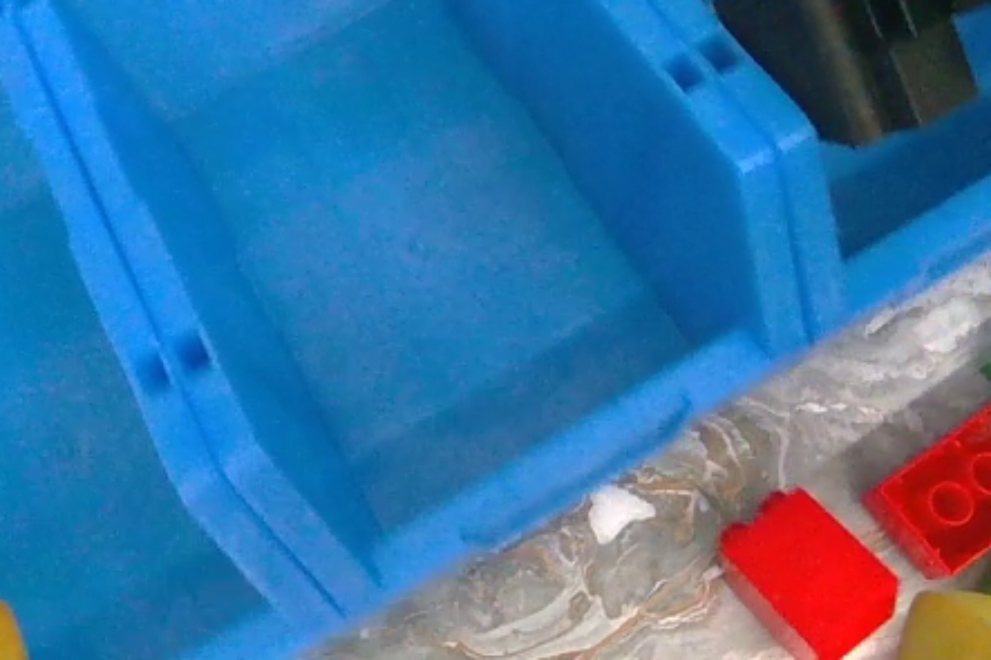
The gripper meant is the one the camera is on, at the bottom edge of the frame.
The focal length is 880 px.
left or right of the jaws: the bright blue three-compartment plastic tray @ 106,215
Left.
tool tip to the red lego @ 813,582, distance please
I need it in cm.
20 cm in a straight line.
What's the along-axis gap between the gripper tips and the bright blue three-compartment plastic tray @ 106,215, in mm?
146 mm ahead.
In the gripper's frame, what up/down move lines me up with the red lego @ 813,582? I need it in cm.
The gripper should go 11 cm down.
